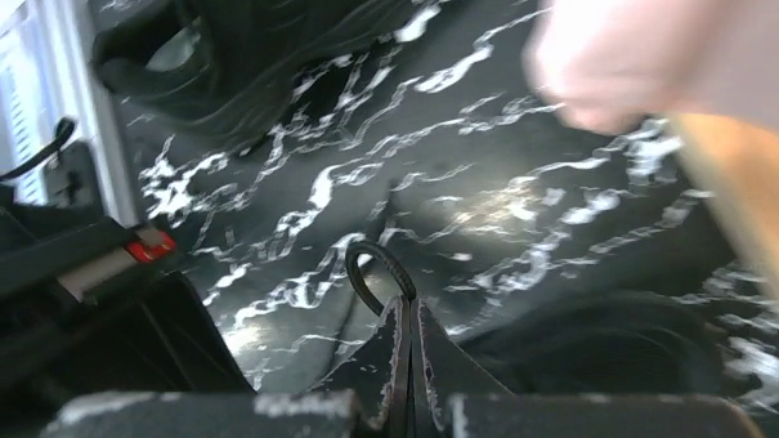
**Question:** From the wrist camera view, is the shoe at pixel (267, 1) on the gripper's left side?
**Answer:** yes

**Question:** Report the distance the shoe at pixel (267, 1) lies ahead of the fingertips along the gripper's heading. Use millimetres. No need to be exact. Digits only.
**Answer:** 228

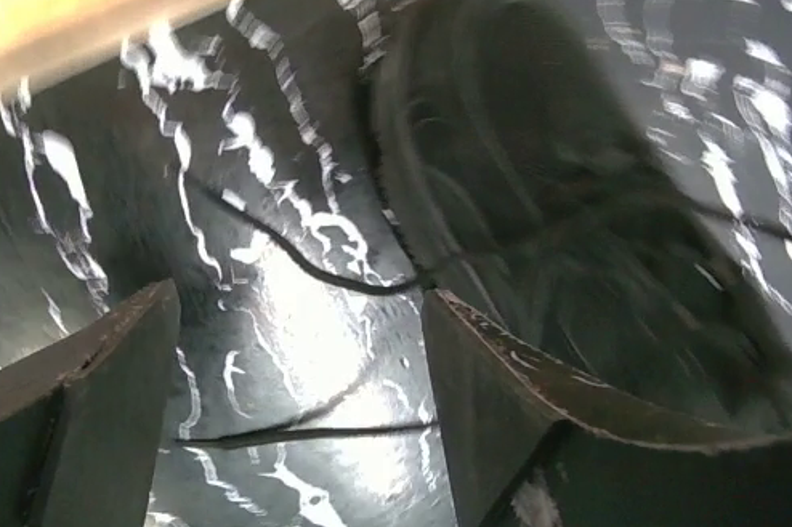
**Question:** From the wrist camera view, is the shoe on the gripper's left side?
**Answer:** no

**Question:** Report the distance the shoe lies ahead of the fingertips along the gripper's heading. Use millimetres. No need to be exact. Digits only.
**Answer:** 72

